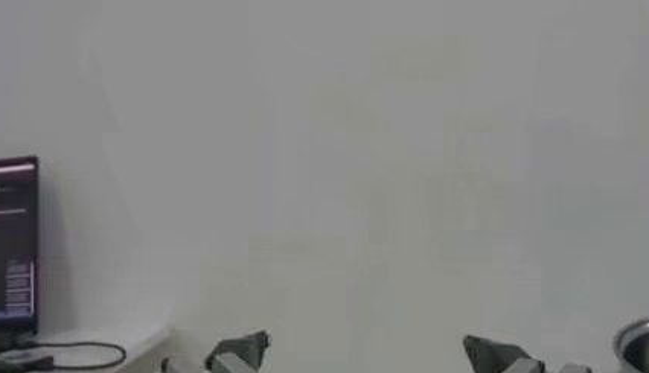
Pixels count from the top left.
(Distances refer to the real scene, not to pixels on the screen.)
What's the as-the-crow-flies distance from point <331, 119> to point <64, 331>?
19.9 inches.
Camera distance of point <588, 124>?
25.4 inches.
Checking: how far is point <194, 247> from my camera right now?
28.6 inches.
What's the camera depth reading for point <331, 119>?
27.6 inches.
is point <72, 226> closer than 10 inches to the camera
No.
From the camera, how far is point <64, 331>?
29.5 inches.
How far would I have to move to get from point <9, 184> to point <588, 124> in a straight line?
31.6 inches.
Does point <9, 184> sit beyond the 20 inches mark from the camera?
Yes.
